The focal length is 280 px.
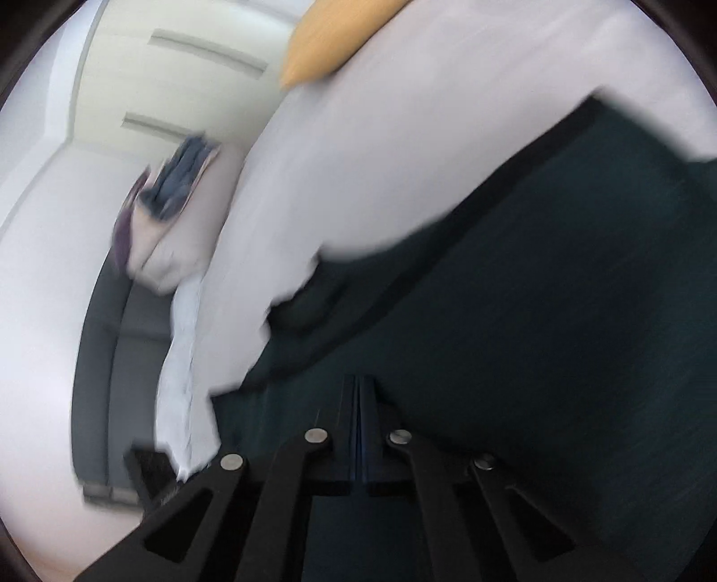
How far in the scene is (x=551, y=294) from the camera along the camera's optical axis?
0.08 m

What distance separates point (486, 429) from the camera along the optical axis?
0.09 meters

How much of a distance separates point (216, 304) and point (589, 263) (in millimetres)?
706

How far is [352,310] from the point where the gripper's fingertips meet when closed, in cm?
4.4

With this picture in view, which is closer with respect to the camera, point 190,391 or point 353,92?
point 353,92

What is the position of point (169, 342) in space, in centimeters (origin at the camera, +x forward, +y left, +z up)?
(124.0, 101.7, -19.3)

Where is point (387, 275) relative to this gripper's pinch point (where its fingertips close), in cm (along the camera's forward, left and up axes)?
(0.9, -1.5, 5.2)

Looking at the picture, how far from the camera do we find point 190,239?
3.130 feet

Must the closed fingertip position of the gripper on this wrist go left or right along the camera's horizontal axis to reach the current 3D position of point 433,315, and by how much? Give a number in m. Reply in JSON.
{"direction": "right", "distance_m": 0.032}

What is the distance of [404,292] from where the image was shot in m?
0.13

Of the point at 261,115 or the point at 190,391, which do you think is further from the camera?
the point at 261,115

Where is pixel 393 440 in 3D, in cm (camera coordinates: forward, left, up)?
(7.6, -1.1, -4.0)

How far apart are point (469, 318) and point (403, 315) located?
34 mm

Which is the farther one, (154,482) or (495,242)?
(154,482)

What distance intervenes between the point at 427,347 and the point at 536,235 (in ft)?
0.21

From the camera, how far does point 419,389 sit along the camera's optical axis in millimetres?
111

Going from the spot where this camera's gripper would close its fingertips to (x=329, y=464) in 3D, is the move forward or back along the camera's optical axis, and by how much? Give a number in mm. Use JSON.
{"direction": "back", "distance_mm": 59}

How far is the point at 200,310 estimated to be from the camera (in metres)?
0.92

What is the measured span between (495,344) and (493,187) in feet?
0.22

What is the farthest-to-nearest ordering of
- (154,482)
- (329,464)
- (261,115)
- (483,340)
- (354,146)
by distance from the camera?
(261,115) > (354,146) > (154,482) > (483,340) > (329,464)

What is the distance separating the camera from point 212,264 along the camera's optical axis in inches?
37.15

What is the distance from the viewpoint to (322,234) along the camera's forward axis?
240mm

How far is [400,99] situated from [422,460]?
25.8 centimetres

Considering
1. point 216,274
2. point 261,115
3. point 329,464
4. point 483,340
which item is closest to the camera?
point 329,464

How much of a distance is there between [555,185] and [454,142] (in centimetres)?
7.6

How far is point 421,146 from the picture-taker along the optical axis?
156 mm

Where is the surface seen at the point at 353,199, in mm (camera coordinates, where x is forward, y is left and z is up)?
(210, 2, 86)
